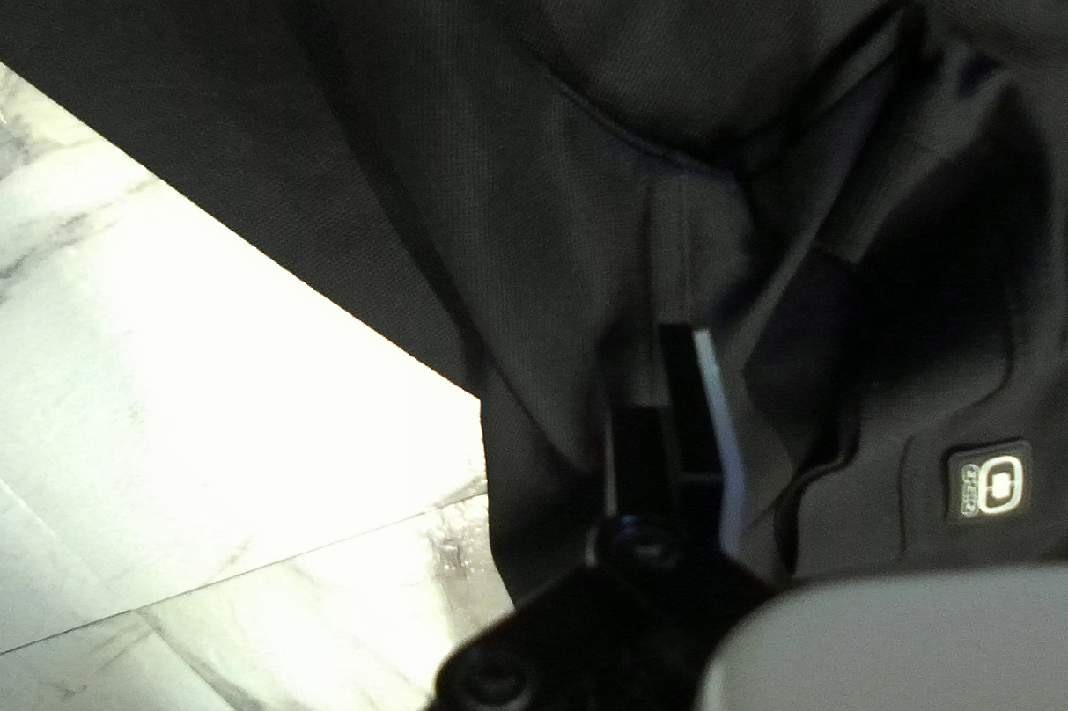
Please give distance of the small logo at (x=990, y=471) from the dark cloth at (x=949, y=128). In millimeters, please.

97 millimeters

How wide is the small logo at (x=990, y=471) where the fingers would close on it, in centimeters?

2.2 centimeters

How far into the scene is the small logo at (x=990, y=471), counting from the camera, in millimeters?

244 millimeters

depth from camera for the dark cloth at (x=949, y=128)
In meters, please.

0.189 meters

